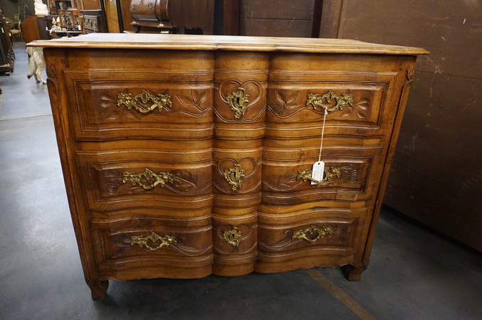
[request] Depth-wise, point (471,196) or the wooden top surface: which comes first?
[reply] wooden top surface
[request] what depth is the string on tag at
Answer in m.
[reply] 1.36
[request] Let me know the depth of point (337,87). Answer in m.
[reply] 1.31
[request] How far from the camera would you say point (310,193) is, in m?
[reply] 1.45
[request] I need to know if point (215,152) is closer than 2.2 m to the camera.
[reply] yes
